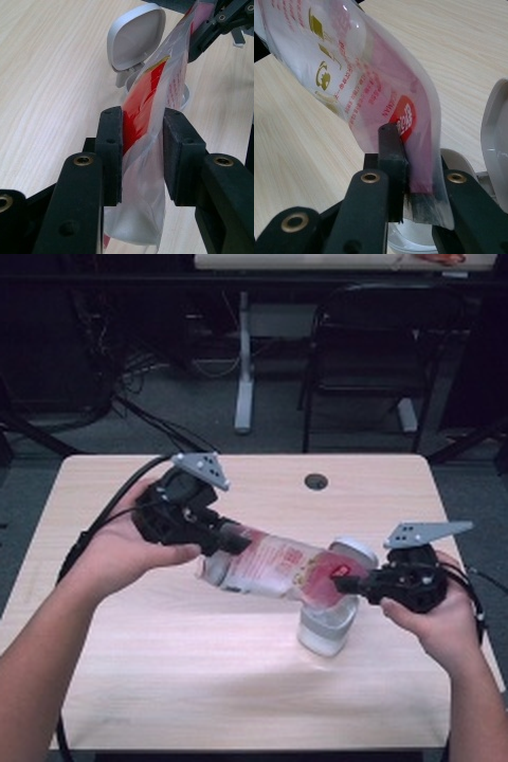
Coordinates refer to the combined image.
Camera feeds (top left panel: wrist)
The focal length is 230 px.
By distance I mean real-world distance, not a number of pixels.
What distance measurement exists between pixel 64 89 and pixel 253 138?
38.8cm

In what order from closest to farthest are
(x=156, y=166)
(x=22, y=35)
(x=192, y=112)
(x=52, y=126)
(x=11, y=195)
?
1. (x=11, y=195)
2. (x=156, y=166)
3. (x=52, y=126)
4. (x=192, y=112)
5. (x=22, y=35)

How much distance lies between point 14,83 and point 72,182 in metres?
0.39

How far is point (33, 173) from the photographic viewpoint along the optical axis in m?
0.34

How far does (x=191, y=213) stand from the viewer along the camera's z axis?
33.4 centimetres

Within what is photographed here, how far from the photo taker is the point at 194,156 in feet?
0.27

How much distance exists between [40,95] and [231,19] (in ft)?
0.99

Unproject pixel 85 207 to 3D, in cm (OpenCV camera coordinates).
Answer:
(-1.0, 2.0, 5.8)

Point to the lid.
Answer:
(136, 35)

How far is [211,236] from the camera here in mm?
72

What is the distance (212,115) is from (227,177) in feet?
1.15

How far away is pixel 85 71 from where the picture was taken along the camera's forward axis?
414 mm

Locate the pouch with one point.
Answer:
(144,109)

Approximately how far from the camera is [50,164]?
34.7cm

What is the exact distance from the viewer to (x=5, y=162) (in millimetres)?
344

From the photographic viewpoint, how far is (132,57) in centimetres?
29.1

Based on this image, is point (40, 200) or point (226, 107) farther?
point (226, 107)

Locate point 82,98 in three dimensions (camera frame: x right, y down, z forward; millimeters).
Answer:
(-77, -48, 392)

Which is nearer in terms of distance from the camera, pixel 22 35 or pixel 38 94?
pixel 38 94
